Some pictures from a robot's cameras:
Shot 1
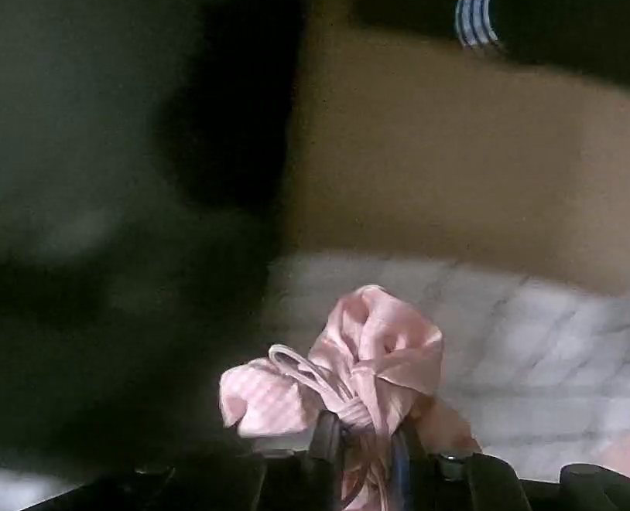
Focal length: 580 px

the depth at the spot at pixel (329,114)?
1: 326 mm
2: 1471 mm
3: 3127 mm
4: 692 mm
1: 326 mm

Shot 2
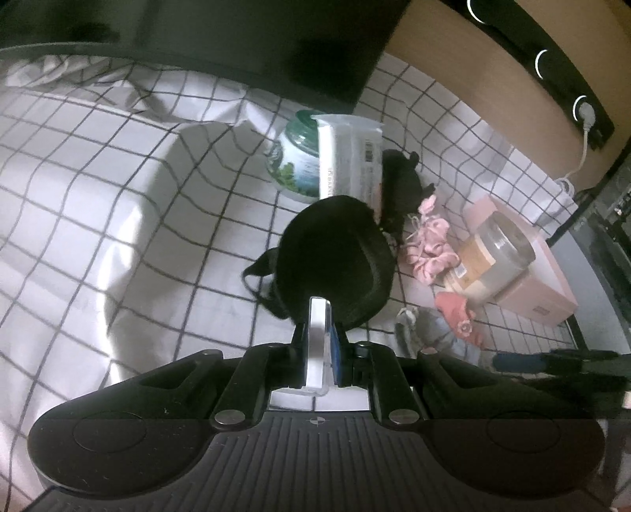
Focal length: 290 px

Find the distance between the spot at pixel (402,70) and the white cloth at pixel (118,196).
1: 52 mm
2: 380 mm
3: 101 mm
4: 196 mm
2: 380 mm

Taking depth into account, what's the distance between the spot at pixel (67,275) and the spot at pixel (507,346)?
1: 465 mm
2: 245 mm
1: 465 mm

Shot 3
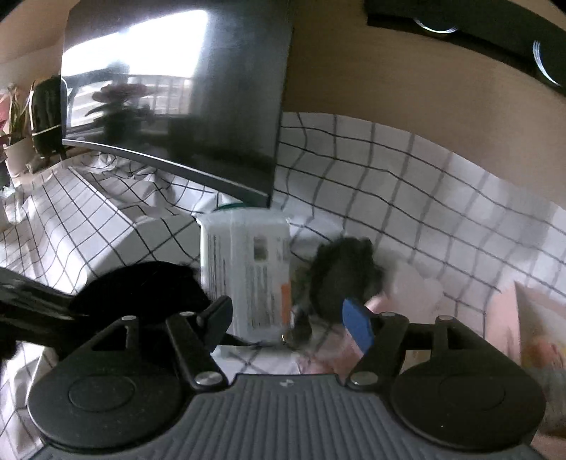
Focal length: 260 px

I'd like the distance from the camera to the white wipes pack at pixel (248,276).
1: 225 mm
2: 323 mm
1: 225 mm

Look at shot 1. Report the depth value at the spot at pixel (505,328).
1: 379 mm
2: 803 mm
1: 379 mm

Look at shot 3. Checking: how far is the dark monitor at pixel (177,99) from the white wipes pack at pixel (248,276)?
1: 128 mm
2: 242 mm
2: 242 mm

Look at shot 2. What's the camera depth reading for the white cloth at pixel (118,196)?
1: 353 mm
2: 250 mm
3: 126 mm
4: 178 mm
4: 178 mm

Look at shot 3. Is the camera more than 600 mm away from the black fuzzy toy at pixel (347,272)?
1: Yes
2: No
2: No

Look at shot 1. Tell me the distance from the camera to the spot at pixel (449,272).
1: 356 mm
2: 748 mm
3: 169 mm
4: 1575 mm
1: 356 mm

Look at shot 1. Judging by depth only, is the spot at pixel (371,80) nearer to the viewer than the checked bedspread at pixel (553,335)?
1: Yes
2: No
1: Yes

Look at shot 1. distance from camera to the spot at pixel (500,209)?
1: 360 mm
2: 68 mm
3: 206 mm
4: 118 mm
1: 360 mm

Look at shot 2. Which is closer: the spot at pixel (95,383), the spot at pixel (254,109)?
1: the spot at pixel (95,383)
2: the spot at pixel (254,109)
1: the spot at pixel (95,383)

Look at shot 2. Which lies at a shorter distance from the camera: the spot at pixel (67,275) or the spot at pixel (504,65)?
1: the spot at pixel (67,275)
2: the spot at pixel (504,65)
1: the spot at pixel (67,275)

